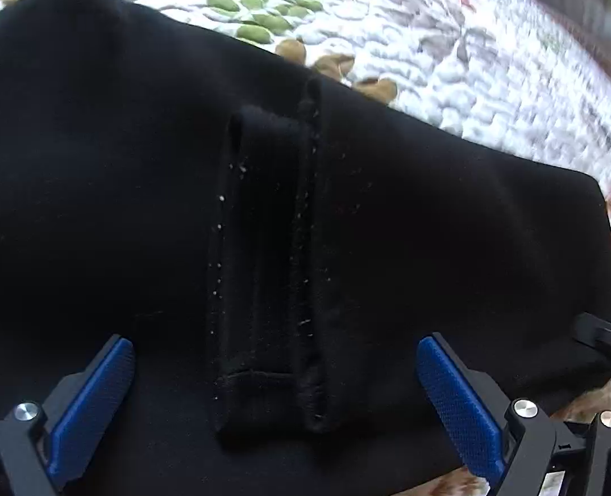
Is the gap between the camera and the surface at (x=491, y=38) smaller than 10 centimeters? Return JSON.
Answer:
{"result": false}
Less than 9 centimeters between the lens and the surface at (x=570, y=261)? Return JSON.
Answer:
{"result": false}
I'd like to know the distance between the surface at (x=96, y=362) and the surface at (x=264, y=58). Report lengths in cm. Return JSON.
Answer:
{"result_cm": 13.2}
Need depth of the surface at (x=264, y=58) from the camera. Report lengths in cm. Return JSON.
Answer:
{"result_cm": 13.4}
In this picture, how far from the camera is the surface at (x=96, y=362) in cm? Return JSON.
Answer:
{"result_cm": 8.1}
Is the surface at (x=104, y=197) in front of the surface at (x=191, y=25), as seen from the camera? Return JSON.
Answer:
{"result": true}
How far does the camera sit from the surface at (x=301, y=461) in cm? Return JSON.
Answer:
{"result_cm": 9.9}
